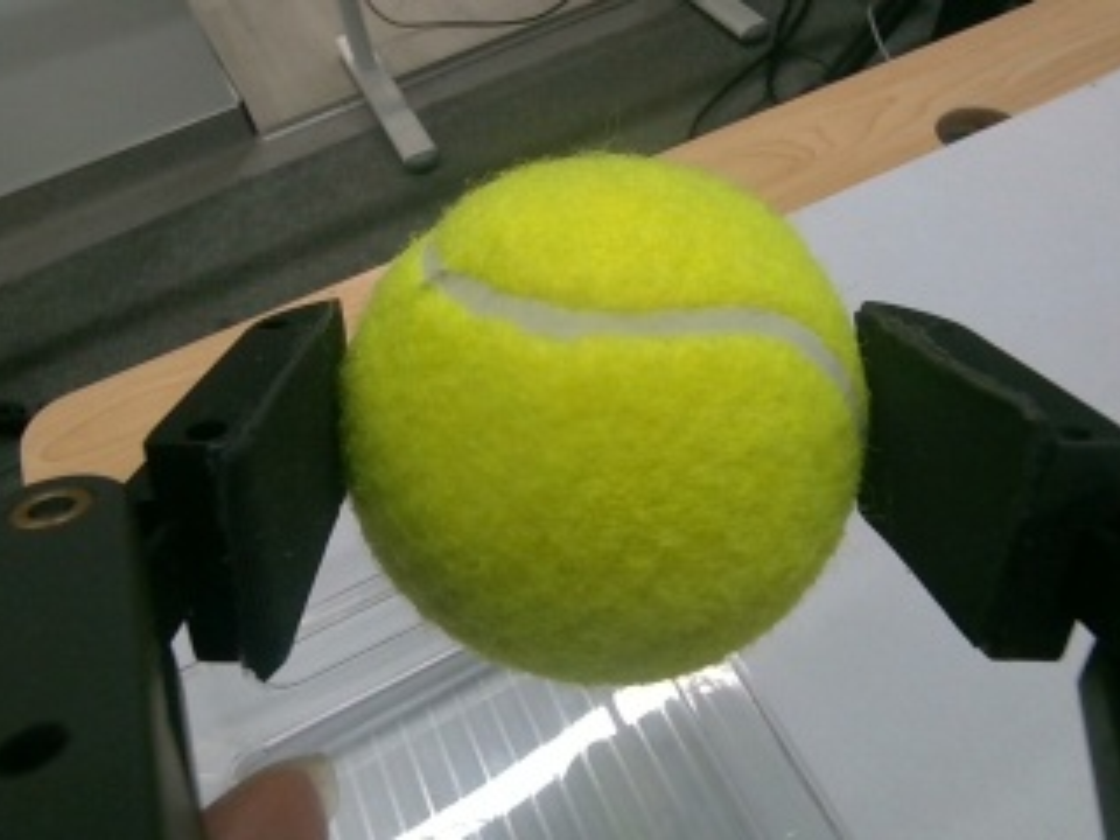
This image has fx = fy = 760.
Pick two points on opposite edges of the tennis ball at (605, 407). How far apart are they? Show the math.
Real size ≈ 5.6 cm
Opposite edges: (605, 152), (605, 684)
Size in the image = 684 - 152 = 532 px
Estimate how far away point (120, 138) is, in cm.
160.3
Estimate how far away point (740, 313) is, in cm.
6.7
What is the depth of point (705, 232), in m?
0.071
